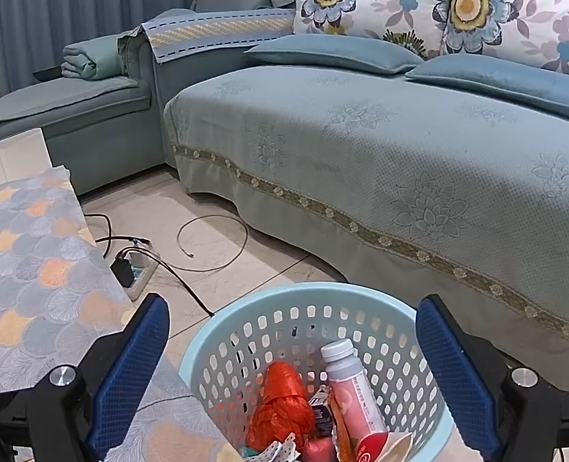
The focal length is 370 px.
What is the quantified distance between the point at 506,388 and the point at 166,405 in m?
0.23

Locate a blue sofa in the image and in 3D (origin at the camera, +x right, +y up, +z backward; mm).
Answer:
(418, 152), at (233, 134, -612)

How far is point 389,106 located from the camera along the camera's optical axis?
2.433ft

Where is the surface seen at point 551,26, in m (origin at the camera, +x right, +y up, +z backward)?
(0.723, 0.540, -0.703)

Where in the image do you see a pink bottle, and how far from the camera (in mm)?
(351, 389), 410 mm

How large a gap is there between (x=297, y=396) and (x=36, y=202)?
47.9cm

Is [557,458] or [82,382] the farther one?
[557,458]

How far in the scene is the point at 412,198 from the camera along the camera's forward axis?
64.5 cm

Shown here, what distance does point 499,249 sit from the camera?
55.4 centimetres

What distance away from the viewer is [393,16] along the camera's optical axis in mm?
1051

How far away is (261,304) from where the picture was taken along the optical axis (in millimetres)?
422

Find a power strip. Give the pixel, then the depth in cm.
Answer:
[136,270], 92.8 cm

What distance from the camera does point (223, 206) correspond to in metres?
1.27

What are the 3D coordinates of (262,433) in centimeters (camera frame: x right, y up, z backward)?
(-3.0, -25.8, -42.6)

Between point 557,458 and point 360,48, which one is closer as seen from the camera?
point 557,458

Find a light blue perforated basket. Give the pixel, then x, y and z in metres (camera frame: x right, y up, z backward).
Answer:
(229, 333), at (-0.061, -0.114, -0.402)

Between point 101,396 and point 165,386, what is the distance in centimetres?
20.1

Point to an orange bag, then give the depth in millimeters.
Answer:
(281, 403), 408 millimeters

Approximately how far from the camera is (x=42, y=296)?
326mm

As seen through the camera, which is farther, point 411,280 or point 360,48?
point 360,48

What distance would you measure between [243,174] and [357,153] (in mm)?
396

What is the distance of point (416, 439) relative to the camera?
32.3 cm
